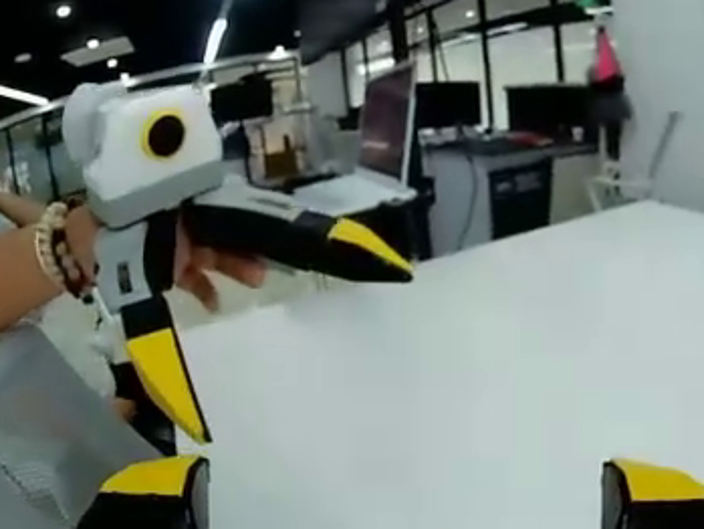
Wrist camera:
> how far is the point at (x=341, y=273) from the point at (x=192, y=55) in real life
578.0 centimetres.
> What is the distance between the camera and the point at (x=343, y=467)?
33.2 centimetres.
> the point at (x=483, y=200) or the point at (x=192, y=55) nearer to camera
The point at (x=483, y=200).
